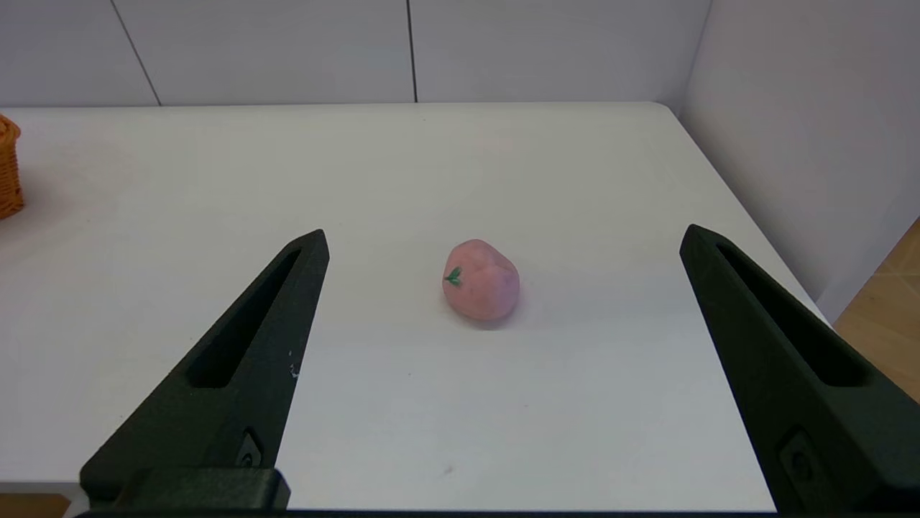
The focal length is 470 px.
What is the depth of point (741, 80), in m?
0.512
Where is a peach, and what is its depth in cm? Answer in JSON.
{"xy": [481, 280], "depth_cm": 30.9}
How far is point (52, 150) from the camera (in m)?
0.594
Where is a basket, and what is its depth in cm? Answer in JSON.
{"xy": [9, 170], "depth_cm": 45.1}
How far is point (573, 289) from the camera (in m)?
0.364
